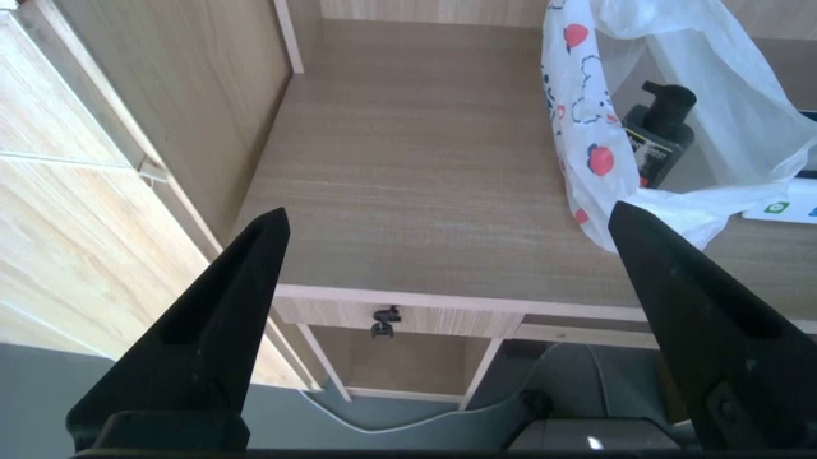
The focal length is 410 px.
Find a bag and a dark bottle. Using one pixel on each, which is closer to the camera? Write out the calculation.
Bag: at (619, 43), depth ≈ 46.2 cm
Dark bottle: at (661, 138), depth ≈ 37.8 cm
Depths: 37.8 < 46.2
Closer to the camera: dark bottle
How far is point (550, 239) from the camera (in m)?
0.435
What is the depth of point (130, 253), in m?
0.476
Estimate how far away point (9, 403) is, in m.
1.070
